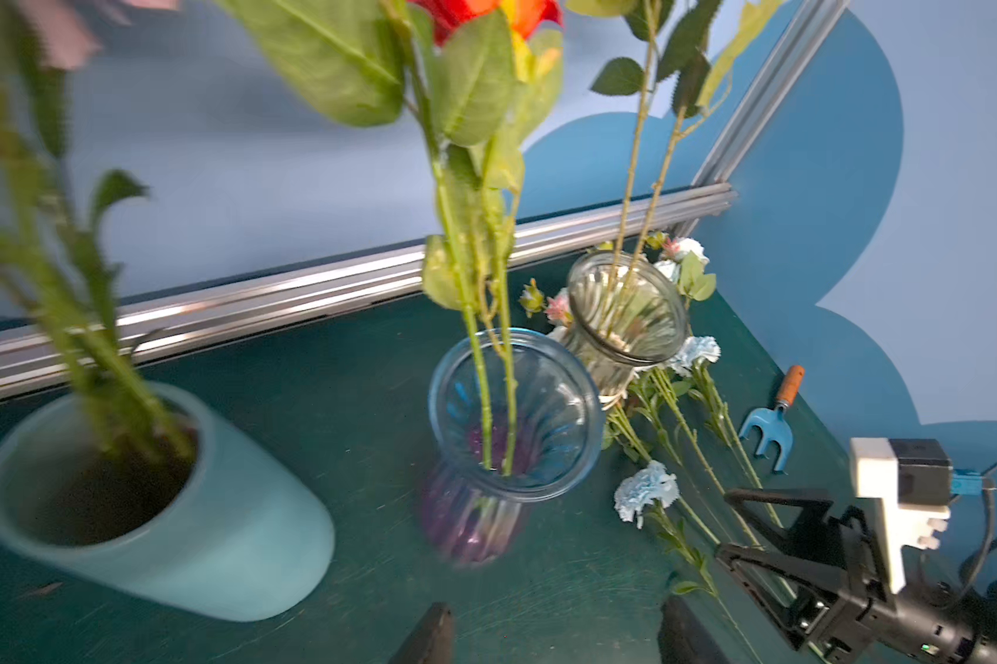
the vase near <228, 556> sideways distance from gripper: Left by 16.1 cm.
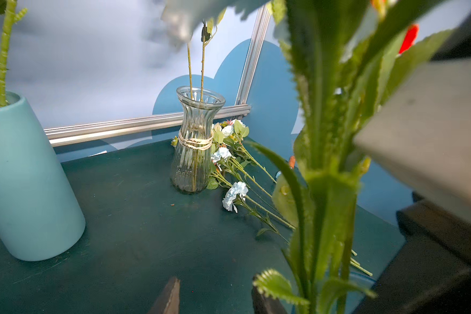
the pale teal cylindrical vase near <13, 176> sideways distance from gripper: Left by 21.8 cm.
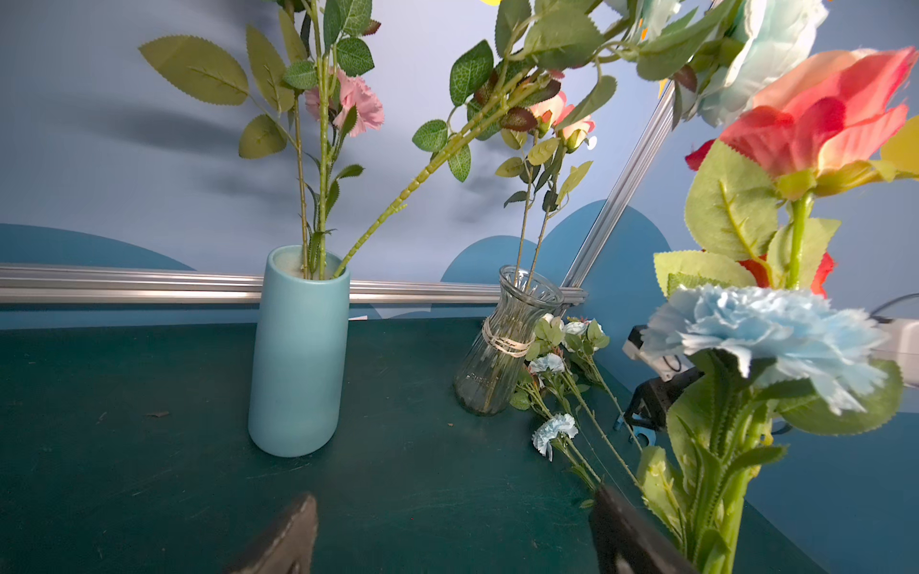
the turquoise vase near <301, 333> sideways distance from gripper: Left by 13.5 cm.
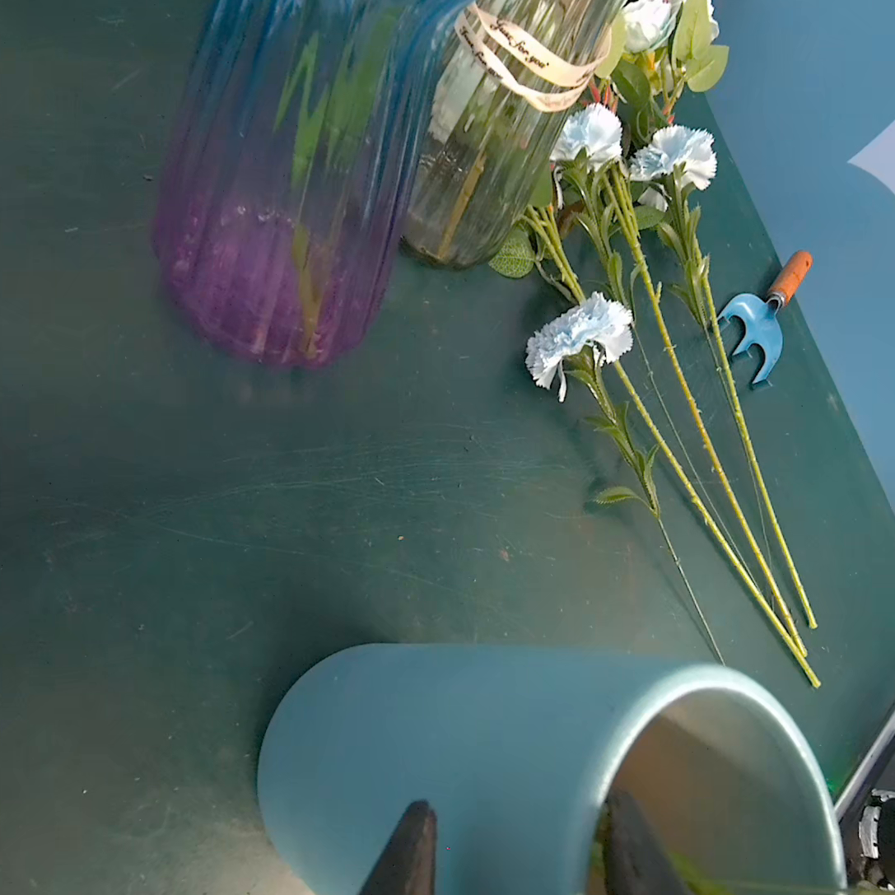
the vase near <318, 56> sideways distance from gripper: Left by 5.9 cm.
